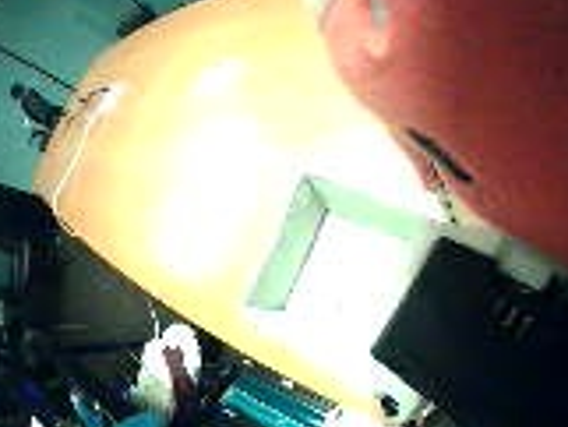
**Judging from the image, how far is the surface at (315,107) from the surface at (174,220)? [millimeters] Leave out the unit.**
476

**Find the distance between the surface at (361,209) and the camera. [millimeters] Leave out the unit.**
429

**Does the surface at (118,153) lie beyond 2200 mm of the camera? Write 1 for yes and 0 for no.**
0

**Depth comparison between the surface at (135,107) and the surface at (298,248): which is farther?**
surface at (135,107)

